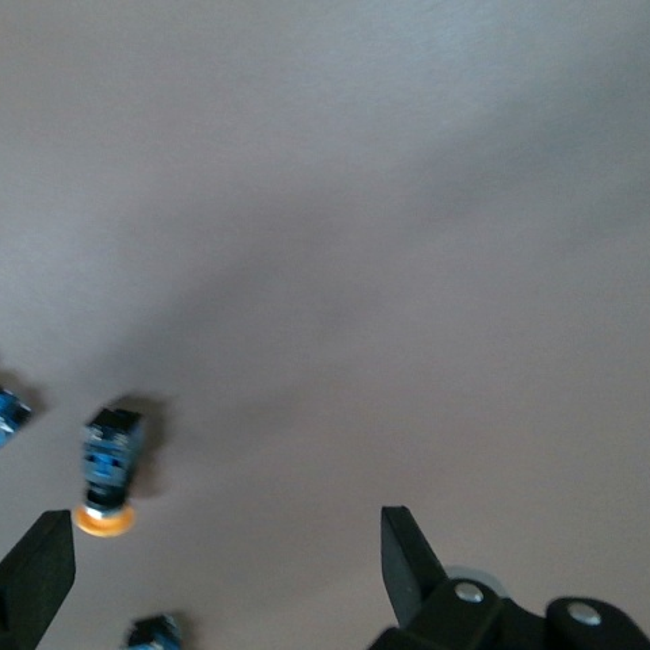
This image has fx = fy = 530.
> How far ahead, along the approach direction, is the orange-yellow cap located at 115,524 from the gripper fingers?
Looks like 7.2 in.
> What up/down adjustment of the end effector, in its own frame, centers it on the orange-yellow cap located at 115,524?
It's 3.8 in down.
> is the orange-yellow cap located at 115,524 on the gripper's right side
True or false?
False
